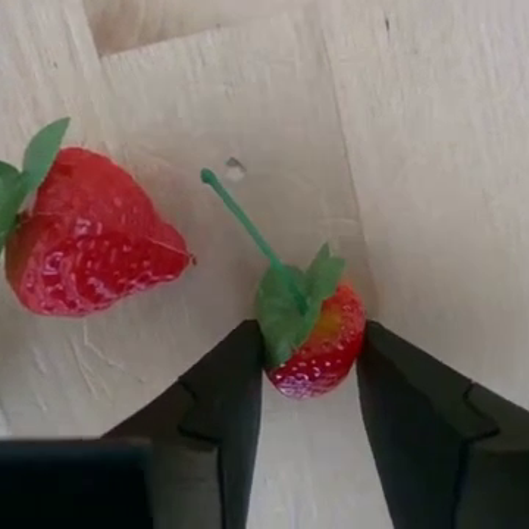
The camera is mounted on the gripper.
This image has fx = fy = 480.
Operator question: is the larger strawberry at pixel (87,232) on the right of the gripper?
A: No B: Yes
A
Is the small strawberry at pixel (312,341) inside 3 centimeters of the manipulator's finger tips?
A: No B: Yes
B
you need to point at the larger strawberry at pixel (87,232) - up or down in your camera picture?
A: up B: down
A
